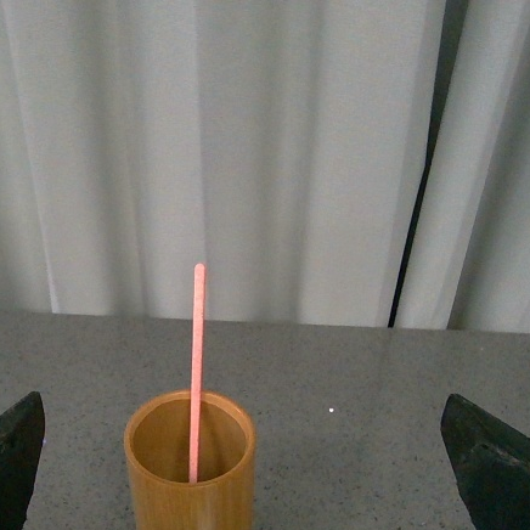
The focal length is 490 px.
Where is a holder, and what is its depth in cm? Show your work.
Location: (191, 499)
Opposite edges: (130, 486), (253, 486)
Span in the image = 253 - 130 = 123 px
True span ~ 7.3 cm
Distance = focal length * true span / span in the image = 490 * 7.3 / 123 = 29.1 cm
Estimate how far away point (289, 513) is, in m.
0.394
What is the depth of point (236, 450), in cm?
31.5
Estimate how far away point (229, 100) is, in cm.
51.5
